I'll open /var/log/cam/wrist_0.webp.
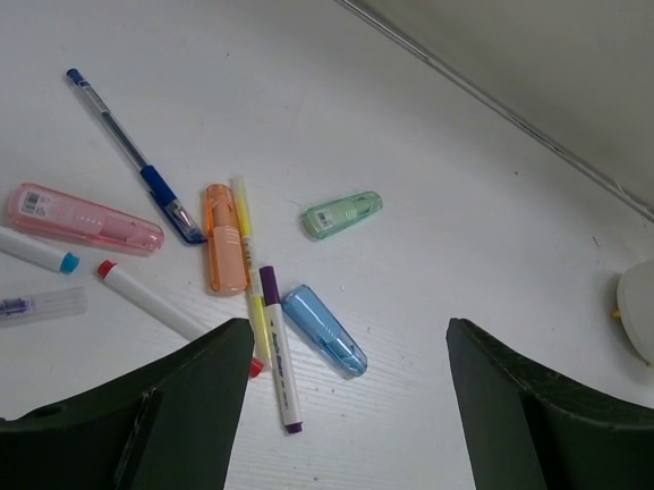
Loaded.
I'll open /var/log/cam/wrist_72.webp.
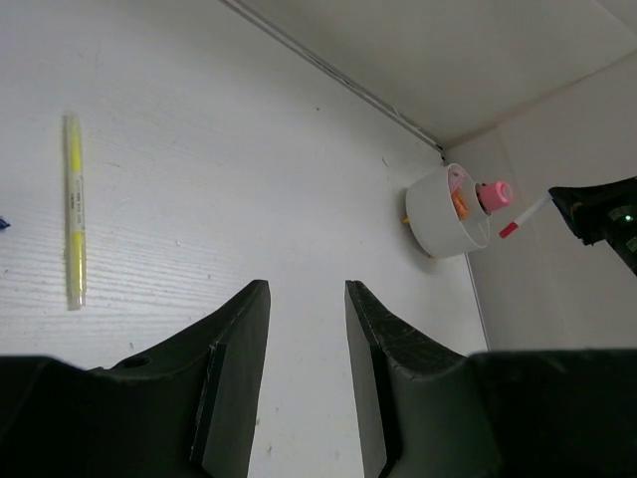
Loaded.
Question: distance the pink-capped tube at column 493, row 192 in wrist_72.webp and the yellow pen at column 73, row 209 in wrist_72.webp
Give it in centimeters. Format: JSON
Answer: {"answer_cm": 55.1}

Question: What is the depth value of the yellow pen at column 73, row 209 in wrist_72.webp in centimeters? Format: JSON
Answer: {"answer_cm": 28.3}

